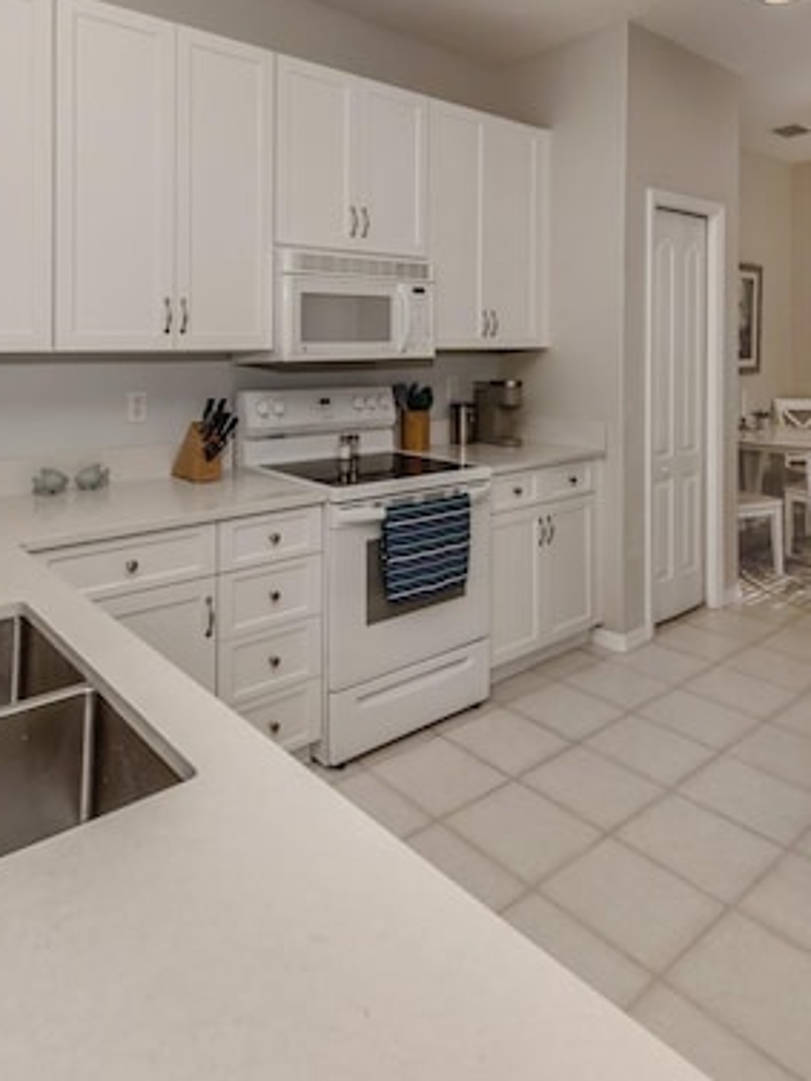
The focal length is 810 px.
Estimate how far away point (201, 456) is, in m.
2.92
